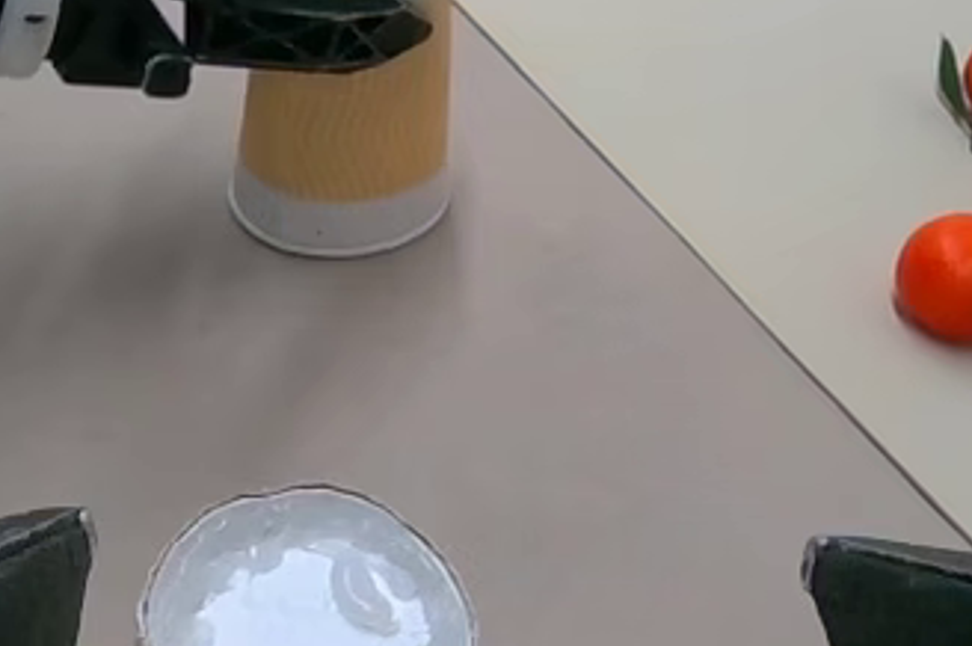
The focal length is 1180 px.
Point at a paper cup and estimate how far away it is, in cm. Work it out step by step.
Pixel: (339, 152)
Edges: (249, 81), (447, 84)
Apparent size = √((447 − 249)² + (84 − 81)²) = 198 px
Real size ≈ 6.1 cm
Depth = focal length × real size ÷ apparent size = 1180 × 6.1 ÷ 198 = 36.4 cm
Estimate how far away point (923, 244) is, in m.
0.379
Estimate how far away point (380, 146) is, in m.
0.358
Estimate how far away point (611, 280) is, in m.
0.388
